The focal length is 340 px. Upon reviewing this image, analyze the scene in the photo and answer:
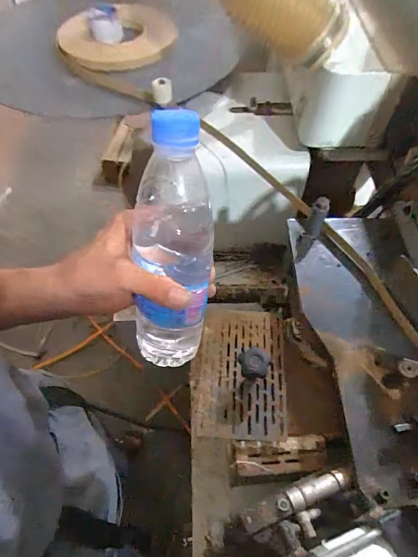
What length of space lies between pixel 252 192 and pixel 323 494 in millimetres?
665

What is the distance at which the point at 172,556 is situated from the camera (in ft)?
1.875

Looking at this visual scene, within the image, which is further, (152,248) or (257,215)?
(257,215)

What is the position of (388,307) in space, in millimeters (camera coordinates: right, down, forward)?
(270, 52, 527)

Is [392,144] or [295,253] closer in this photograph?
[295,253]

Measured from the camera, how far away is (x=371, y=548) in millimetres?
272

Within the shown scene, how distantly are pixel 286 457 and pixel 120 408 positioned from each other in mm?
410

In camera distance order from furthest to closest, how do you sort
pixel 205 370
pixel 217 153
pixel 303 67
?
1. pixel 217 153
2. pixel 303 67
3. pixel 205 370

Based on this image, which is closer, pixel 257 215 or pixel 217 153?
pixel 217 153

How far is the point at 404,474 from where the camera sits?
0.366 m

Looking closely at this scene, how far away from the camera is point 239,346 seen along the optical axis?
54.8 cm

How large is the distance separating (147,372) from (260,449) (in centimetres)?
35.4

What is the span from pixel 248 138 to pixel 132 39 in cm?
45.6

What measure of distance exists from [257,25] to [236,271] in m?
0.515

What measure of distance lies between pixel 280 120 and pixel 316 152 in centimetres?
16.2

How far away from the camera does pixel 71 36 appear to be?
110.2 centimetres

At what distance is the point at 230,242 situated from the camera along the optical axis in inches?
38.96

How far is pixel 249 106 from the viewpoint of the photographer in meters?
0.973

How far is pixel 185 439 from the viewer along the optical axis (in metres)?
0.689

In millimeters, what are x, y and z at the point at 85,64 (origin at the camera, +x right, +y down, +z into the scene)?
(-307, -500, 987)

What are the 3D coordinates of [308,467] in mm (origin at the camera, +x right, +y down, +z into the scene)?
(141, 268, 437)

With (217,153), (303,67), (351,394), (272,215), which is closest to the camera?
(351,394)

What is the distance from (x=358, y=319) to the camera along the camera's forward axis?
51.8 cm
